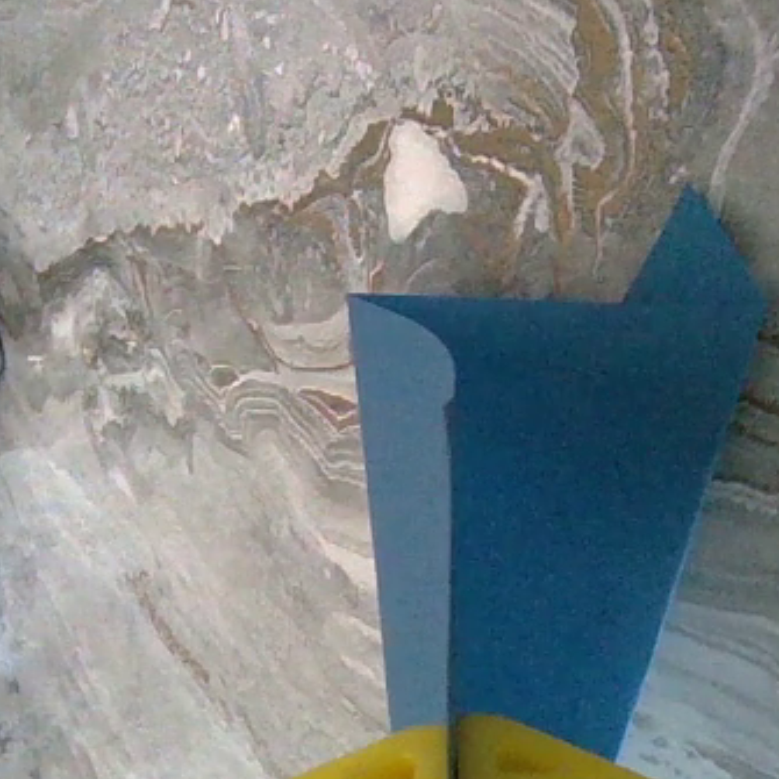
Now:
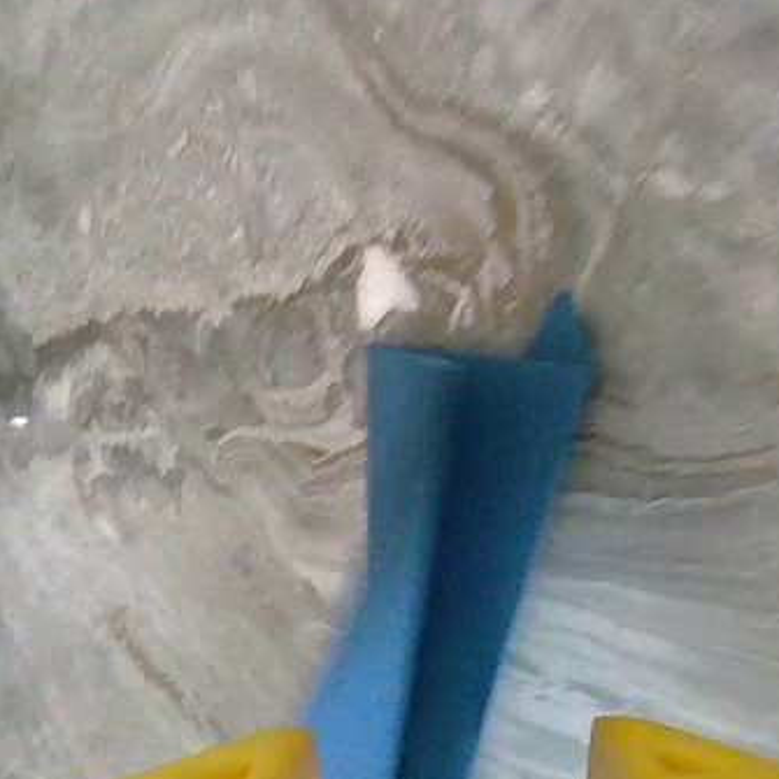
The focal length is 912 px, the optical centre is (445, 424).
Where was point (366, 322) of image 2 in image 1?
[397, 231]
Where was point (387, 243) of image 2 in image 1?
[423, 116]
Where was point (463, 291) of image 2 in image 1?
[534, 180]
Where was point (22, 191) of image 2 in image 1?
[9, 92]
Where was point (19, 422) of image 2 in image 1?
[33, 359]
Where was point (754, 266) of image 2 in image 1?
out of view
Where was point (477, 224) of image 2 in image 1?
[554, 75]
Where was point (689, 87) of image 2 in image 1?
out of view
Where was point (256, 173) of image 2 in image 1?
[252, 38]
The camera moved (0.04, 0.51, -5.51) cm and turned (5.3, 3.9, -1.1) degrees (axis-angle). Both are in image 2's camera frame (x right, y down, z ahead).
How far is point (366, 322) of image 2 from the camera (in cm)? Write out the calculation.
Same point in image 1: (397, 231)
Lens distortion: small
Without the rotation = (397, 231) rotated by (-5.3, -3.9, 1.1) degrees = (338, 315)
Parallax in x = 338 - 366 = -28 px
Pixels from centre = 338 - 445 = -107 px
Depth = (focal length * move right - pixels from centre * move ahead) / parallax = (912 * 0.04 - (-107) * (-5.51)) / (-28) = (36.48 - 589.57) / (-28) = -553.09 / (-28) = 19.8 cm
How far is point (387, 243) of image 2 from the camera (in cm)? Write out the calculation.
Same point in image 1: (423, 116)
Lens distortion: small
Without the rotation = (423, 116) rotated by (-5.3, -3.9, 1.1) degrees = (367, 206)
Parallax in y = 206 - 243 = -37 px
Pixels from centre = 206 - 424 = -218 px
Depth = (focal length * move down - pixels from centre * move ahead) / parallax = (912 * 0.51 - (-218) * (-5.51)) / (-37) = (465.12 - 1201.18) / (-37) = -736.06 / (-37) = 19.9 cm
